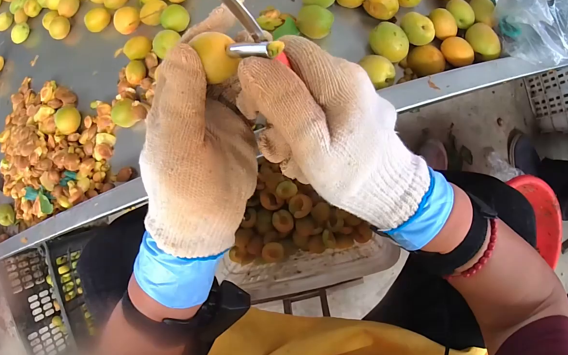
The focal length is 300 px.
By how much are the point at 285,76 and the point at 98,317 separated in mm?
315

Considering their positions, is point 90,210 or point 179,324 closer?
point 179,324

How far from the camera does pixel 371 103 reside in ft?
0.534

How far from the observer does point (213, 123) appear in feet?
0.636

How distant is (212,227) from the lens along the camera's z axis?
0.609 ft

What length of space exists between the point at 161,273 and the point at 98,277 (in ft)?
0.494

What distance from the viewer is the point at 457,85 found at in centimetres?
27.0

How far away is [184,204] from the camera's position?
0.554 feet

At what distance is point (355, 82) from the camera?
0.158 meters

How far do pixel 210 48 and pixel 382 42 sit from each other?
21.9cm

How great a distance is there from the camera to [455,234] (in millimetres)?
178

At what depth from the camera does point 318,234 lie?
1.986 feet

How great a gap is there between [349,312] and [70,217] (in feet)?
2.376

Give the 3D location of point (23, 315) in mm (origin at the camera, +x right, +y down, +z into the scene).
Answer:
(-854, 457, 625)

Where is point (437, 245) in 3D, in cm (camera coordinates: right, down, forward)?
(10.9, 4.4, 18.4)

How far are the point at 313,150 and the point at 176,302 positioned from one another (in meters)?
0.147

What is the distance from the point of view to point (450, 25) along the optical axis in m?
0.287

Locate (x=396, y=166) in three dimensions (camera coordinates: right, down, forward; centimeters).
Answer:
(7.0, -0.8, 17.4)

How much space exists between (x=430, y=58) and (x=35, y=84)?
642 millimetres
